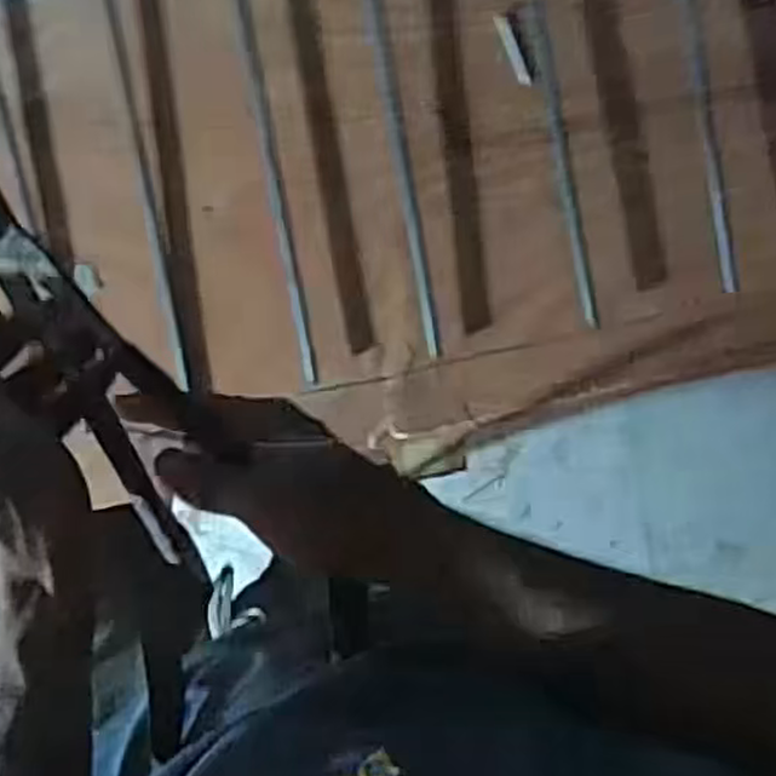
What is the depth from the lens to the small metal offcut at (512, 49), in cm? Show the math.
Edges: (503, 11), (531, 88)
Physical span parallel to the image plane ~ 5.8 cm
Apparent span = sqrt((531 - 503)**2 + (88 - 11)**2) = 82 px
Focal length ~ 880 px
Depth = focal length * physical span / apparent span = 880 * 5.8 / 82 = 62.2 cm
